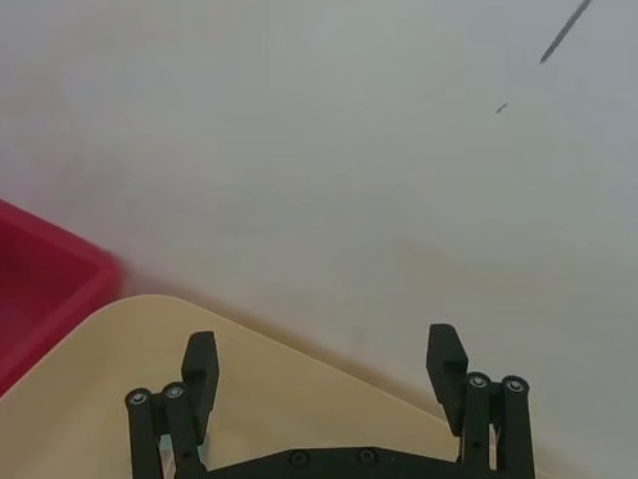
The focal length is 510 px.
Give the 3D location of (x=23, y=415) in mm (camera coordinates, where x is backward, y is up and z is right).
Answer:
(-299, -107, -179)

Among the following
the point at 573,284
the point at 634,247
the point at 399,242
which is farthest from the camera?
the point at 399,242

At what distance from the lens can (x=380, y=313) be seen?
0.32 meters

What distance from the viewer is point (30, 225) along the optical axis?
39.1 cm

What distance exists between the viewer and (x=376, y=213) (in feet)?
0.91

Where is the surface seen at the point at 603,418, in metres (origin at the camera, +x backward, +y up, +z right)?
(-0.295, -0.103, 0.164)

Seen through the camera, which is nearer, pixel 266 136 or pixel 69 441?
pixel 266 136

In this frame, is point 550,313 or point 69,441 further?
point 69,441

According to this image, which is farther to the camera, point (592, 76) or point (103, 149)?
point (103, 149)

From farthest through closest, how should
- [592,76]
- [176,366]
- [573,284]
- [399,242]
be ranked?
[176,366] > [399,242] > [573,284] > [592,76]

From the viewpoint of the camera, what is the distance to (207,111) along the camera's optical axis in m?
0.28

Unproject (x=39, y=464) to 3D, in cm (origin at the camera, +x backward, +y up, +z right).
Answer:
(-32.1, -14.6, -18.2)

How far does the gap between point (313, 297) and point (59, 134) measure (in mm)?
209

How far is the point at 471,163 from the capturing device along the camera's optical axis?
0.23 metres

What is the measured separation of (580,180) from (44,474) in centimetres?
35.6

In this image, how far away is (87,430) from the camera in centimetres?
34.6

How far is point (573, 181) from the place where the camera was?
219mm

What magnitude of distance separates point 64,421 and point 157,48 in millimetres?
256

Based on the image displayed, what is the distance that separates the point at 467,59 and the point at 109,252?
12.18 inches

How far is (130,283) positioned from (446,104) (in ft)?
0.97

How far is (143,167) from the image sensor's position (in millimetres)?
332

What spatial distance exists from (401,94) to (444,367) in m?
0.13

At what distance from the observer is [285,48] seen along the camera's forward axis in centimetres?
24.0
